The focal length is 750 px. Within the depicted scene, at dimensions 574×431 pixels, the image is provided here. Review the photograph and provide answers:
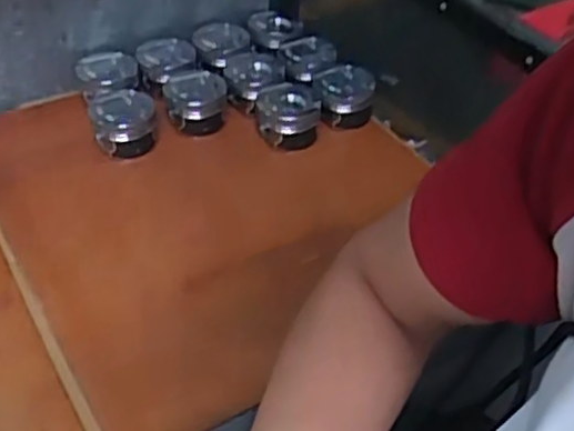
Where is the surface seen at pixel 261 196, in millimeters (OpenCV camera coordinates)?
(-31, -24, 914)

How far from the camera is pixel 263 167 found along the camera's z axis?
94.7 cm

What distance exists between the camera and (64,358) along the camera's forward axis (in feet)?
2.341

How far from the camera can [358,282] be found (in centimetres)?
43.1

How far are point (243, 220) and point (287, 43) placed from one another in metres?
0.338

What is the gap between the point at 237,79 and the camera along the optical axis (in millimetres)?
1008

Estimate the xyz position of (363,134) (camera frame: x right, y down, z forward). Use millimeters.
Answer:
(101, -106, 998)

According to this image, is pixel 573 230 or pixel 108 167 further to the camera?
pixel 108 167

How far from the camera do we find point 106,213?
0.870 meters

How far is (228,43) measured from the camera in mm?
1075

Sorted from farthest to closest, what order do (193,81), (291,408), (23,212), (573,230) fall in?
(193,81), (23,212), (291,408), (573,230)

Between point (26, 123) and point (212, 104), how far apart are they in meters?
0.240

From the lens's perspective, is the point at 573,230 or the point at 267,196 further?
the point at 267,196

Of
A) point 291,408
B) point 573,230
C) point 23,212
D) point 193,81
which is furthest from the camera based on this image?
point 193,81

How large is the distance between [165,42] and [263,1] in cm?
18.0

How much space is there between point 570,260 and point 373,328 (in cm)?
13.8

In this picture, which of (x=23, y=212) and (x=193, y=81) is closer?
(x=23, y=212)

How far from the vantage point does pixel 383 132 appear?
1011mm

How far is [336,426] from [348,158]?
617 mm

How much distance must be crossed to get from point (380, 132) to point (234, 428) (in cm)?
63.2

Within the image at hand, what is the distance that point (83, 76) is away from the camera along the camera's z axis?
99.9 cm

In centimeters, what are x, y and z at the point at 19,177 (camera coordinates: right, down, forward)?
(-31.9, -4.6, 88.8)

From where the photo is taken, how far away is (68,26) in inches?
39.03
